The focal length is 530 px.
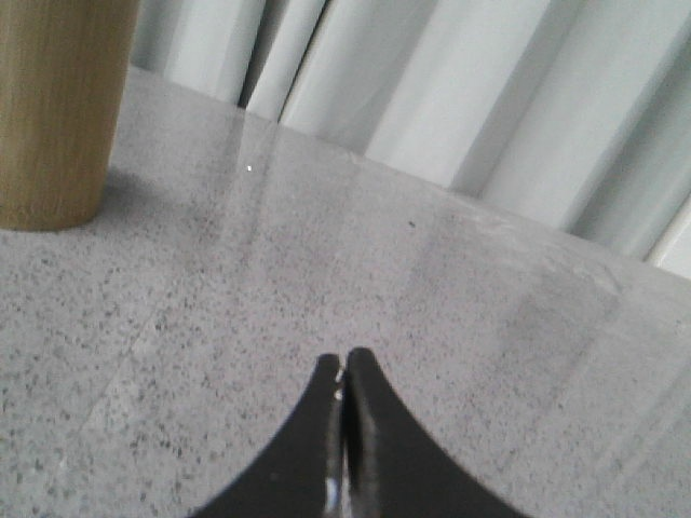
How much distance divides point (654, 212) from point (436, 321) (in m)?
0.515

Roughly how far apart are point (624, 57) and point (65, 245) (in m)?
0.643

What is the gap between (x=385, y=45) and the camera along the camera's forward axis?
0.650 metres

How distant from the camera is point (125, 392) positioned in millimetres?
205

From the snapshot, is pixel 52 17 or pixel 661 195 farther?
pixel 661 195

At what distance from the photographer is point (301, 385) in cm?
24.7

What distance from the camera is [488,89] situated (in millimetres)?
648

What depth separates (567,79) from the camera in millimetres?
664

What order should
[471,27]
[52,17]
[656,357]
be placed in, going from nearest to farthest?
[52,17], [656,357], [471,27]

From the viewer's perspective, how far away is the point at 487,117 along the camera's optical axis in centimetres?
66.1

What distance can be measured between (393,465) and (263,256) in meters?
0.279

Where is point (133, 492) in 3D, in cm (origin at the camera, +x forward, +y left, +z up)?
(17.2, 6.7, -7.9)

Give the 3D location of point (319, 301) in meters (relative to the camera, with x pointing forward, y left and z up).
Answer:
(0.319, 0.014, -0.033)

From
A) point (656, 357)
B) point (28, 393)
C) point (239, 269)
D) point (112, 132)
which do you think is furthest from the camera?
point (656, 357)

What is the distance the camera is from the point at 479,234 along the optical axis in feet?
1.854

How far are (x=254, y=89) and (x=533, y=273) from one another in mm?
396

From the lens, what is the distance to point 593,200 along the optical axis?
73.2 cm

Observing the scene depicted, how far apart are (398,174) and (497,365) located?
0.370m

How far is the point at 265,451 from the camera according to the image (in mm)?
76

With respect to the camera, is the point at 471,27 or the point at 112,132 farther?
the point at 471,27

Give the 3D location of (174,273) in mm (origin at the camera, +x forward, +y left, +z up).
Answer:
(287, 90, -15)

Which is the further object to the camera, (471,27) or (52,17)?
(471,27)

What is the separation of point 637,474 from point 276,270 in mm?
229
